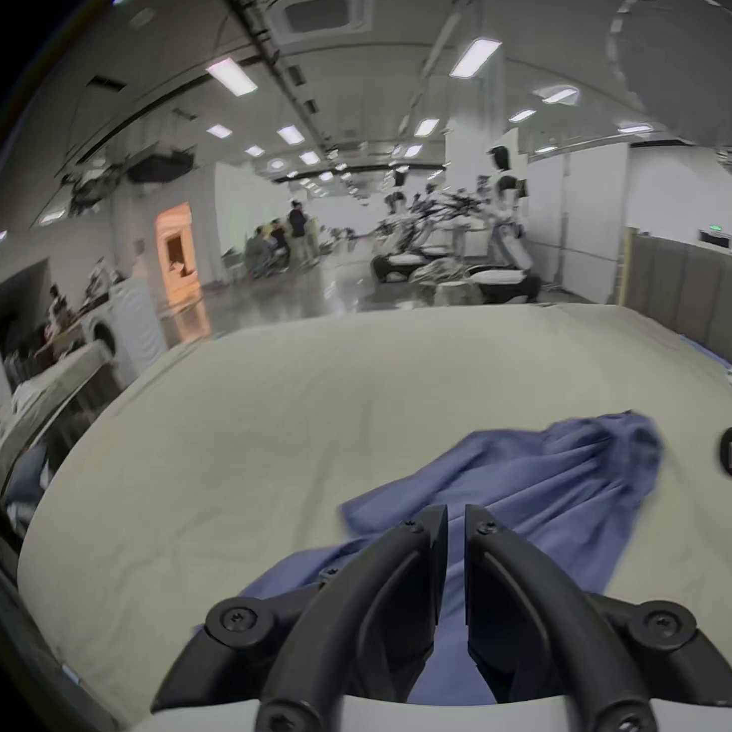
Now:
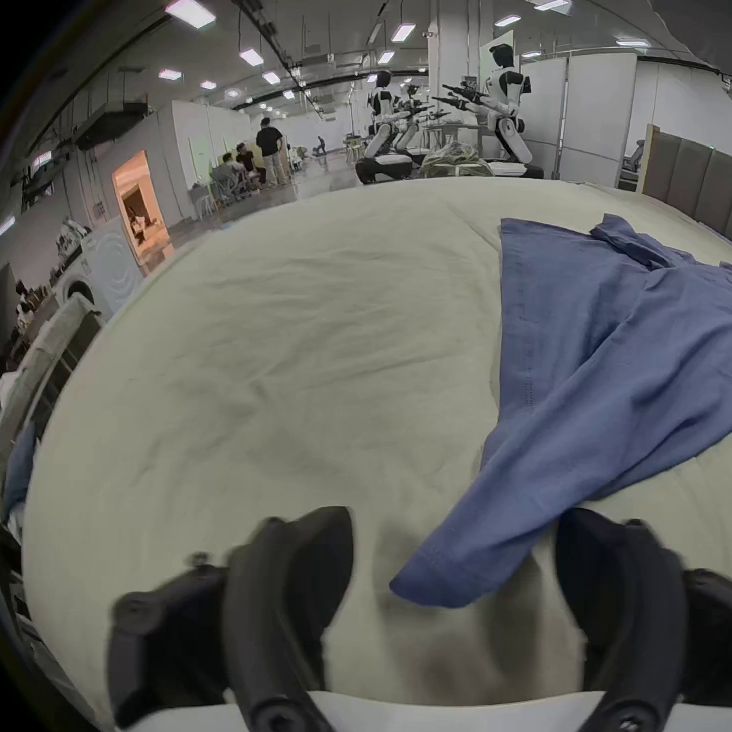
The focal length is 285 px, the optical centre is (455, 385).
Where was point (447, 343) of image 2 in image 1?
[252, 555]
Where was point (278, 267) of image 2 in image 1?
[208, 432]
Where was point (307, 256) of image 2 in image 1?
[229, 426]
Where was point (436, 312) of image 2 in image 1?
[260, 524]
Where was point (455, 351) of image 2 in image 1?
[252, 563]
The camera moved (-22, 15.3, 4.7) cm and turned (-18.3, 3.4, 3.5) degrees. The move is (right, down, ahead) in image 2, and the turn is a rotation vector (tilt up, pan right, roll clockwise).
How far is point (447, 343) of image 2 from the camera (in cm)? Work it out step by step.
In image 1: (252, 555)
Lens distortion: too large to triangulate
Estimated depth ≈ 21.1 cm
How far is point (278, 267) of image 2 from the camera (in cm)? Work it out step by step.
In image 1: (208, 432)
Lens distortion: too large to triangulate
Estimated depth ≈ 32.1 cm
